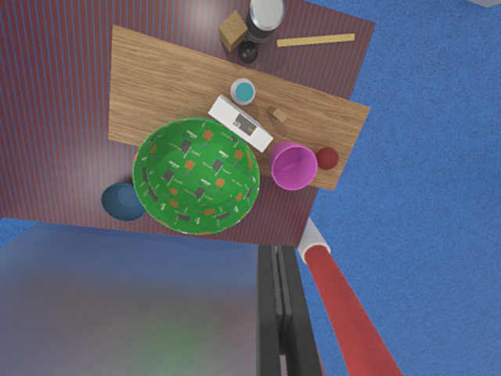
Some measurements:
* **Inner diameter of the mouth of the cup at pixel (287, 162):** 3.8 in
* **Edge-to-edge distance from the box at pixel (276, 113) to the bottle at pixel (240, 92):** 2.0 in
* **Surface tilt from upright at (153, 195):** 7 deg
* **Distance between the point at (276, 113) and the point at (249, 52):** 5.0 in
